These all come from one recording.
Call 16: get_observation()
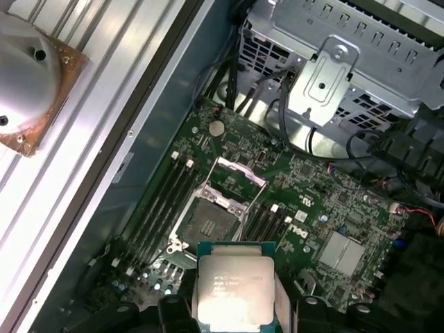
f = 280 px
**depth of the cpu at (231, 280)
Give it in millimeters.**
Roughly 153 millimeters.

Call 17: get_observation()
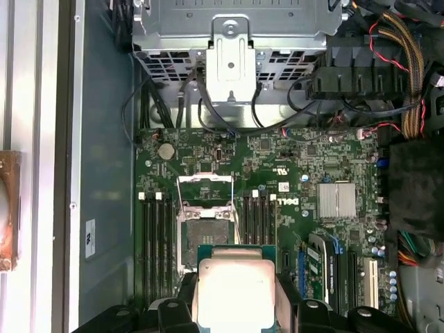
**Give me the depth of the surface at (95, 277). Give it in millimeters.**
Roughly 242 millimeters.

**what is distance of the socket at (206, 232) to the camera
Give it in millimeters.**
Roughly 338 millimeters.

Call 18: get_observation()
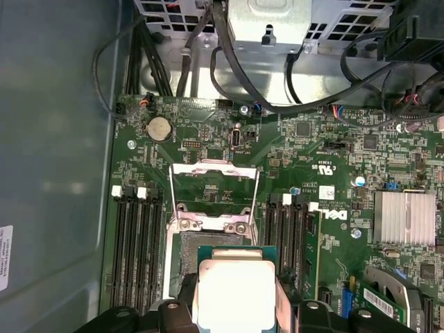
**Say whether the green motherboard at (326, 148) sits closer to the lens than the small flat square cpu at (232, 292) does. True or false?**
False.

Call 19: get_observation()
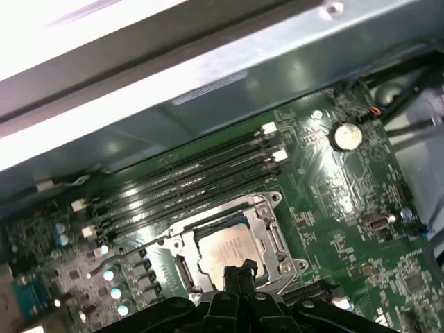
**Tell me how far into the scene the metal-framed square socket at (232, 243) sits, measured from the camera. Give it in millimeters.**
Roughly 204 millimeters.

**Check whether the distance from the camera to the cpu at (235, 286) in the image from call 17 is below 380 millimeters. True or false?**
True.

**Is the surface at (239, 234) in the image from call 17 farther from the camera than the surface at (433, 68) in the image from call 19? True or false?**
True.

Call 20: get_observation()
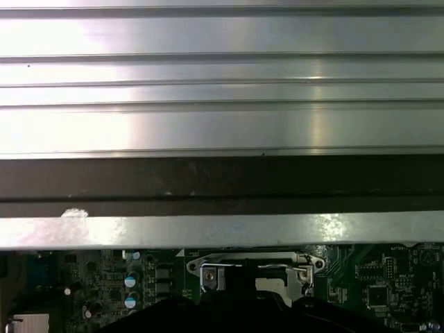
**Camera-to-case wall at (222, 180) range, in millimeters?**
Roughly 56 millimeters.

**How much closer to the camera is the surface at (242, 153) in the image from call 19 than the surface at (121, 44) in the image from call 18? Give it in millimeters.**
32 millimeters.

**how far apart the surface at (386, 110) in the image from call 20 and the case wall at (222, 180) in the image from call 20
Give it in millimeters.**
Roughly 228 millimeters.

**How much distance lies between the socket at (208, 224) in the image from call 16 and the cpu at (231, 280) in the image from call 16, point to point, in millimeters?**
Roughly 190 millimeters.

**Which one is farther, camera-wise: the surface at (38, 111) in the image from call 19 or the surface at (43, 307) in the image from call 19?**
The surface at (43, 307) in the image from call 19.

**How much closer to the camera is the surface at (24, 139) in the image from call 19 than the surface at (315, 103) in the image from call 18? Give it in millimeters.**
166 millimeters.

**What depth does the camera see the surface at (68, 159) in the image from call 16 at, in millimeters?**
Roughly 369 millimeters.

